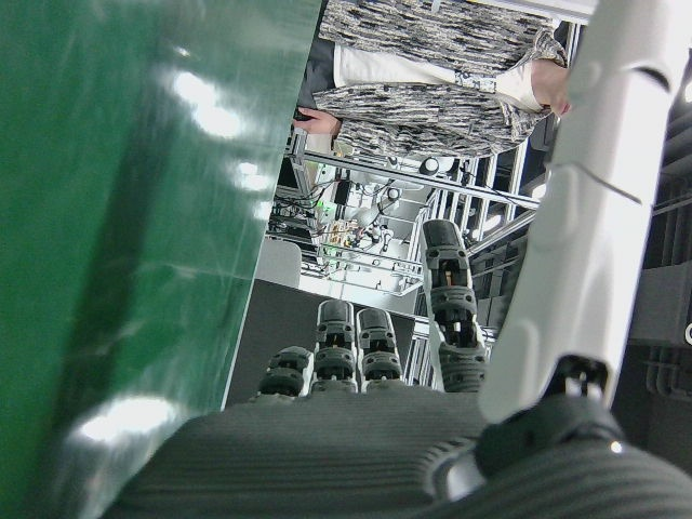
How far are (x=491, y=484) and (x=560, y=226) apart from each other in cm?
3.8

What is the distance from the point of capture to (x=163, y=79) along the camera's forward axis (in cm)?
8.8

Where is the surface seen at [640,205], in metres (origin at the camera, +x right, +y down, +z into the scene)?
(0.042, -0.008, 0.072)

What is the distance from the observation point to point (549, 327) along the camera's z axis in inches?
2.79

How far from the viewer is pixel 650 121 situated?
0.074 meters

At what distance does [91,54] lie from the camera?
0.209ft

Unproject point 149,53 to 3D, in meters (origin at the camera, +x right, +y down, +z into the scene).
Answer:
(-0.032, -0.034, 0.080)

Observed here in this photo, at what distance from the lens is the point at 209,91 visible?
0.379 ft

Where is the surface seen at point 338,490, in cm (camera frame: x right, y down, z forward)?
(-0.1, 3.1, 6.9)

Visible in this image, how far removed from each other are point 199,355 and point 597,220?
160mm

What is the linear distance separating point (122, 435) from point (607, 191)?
0.108 m

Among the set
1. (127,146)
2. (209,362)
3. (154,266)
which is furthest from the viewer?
(209,362)

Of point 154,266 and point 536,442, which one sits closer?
point 536,442

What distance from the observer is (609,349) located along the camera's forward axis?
0.069 m

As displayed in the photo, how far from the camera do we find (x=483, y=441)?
0.074 meters

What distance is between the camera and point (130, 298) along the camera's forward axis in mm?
97

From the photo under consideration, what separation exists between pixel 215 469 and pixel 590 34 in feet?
0.297

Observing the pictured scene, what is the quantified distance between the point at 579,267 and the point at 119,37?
0.072 meters

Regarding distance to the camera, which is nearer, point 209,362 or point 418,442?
point 418,442

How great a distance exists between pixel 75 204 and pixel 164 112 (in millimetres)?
31

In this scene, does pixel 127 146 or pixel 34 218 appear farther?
pixel 127 146

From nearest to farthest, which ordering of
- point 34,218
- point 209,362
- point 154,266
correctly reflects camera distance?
point 34,218, point 154,266, point 209,362

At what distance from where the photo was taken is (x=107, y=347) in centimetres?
9.2
